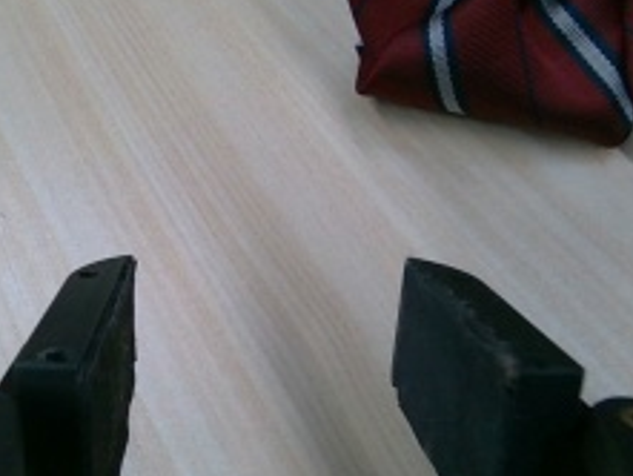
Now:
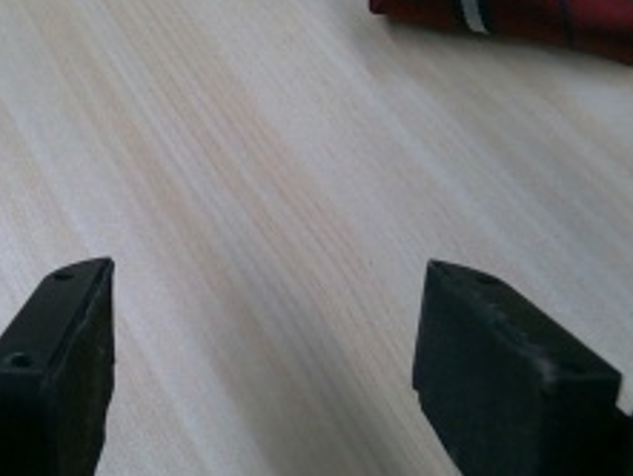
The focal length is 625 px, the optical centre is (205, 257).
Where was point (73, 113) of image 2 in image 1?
[83, 179]
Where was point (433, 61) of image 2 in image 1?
[417, 137]
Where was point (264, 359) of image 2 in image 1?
[256, 417]
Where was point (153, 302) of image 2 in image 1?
[154, 360]
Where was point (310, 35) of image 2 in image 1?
[303, 110]
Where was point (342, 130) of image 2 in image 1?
[331, 201]
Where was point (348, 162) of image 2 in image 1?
[336, 231]
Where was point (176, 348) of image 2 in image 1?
[174, 404]
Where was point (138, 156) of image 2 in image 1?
[143, 221]
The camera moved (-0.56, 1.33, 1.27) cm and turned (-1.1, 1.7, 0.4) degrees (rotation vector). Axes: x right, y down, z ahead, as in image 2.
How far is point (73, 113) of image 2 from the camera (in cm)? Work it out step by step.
In image 1: (83, 179)
Lens distortion: small
Corrected for the turn = (83, 179) rotated by (1.1, -1.7, -0.4) degrees = (63, 167)
Shift in y = 167 - 113 = 54 px
Pixels from centre = 167 - 257 = -90 px
Depth = (focal length × move down - pixels from centre × move ahead) / shift = (625 × 1.33 - (-90) × 1.27) / 54 = (831.25 - (-114.3)) / 54 = 945.55 / 54 = 17.5 cm
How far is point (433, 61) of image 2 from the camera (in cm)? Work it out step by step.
In image 1: (417, 137)
Lens distortion: small
Corrected for the turn = (417, 137) rotated by (1.1, -1.7, -0.4) degrees = (396, 124)
Shift in y = 124 - 61 = 63 px
Pixels from centre = 124 - 257 = -133 px
Depth = (focal length × move down - pixels from centre × move ahead) / shift = (625 × 1.33 - (-133) × 1.27) / 63 = (831.25 - (-168.91)) / 63 = 1000.16 / 63 = 15.9 cm
